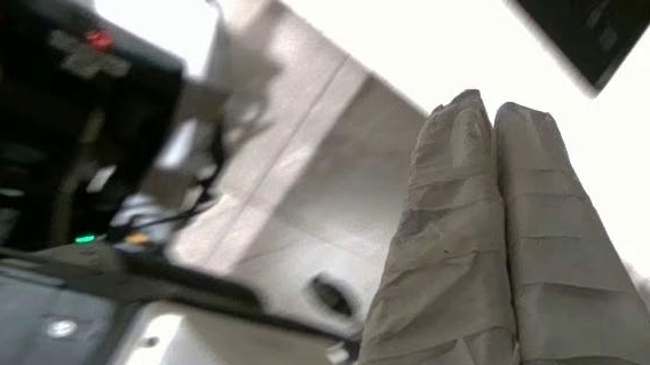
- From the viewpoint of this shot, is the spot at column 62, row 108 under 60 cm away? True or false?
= false
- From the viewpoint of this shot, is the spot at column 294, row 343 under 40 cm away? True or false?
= false
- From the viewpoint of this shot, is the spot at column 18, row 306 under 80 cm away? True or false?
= true
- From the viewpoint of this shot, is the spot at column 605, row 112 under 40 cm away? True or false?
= false
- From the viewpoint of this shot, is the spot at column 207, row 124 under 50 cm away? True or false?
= false
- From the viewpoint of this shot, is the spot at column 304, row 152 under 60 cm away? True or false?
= false
